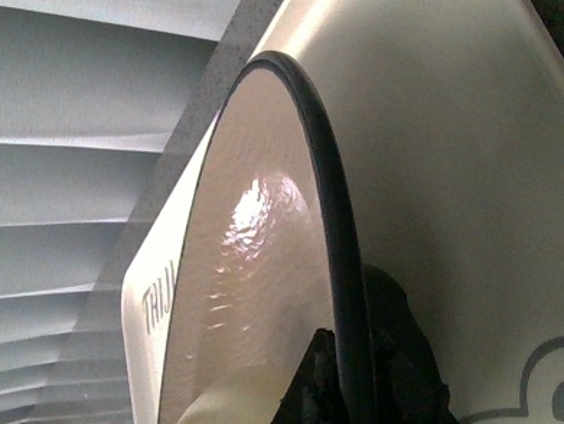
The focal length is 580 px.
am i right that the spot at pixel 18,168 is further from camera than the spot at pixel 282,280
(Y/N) Y
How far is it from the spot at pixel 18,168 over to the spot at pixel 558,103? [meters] 0.390 metres
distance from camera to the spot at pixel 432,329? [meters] 0.168 metres
